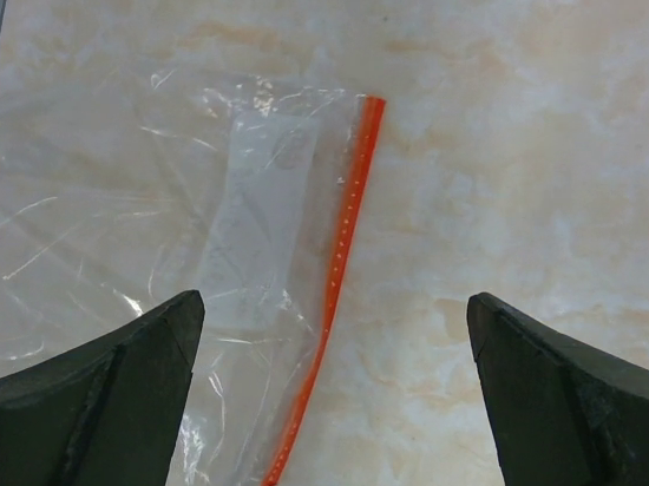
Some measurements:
1. How far does the point at column 552, row 340 lie from the point of view of this shot (centimetres)? Round it. Just the number.
11
2. Estimate the camera's range to the point at column 604, row 369. I need it in centimetres. Round it. Just the number.
9
3. From the camera, how far is the point at column 365, row 178 (centimetres)? Round it. Just the number.
28
4. Along the viewing direction, how far away is the point at column 170, row 189 (centimetres)? Round it. Just the number.
29
5. Give the depth of the point at column 305, row 143 relative to the camera. I need it in centimetres. Round it. Just the number.
28
6. Tell me the distance between the point at column 170, row 189 and the point at column 322, row 243. I need it in centimetres. Round it. Just the number.
10
7. i need the depth for the point at column 322, row 243
I need it in centimetres. Round it. Just the number.
28
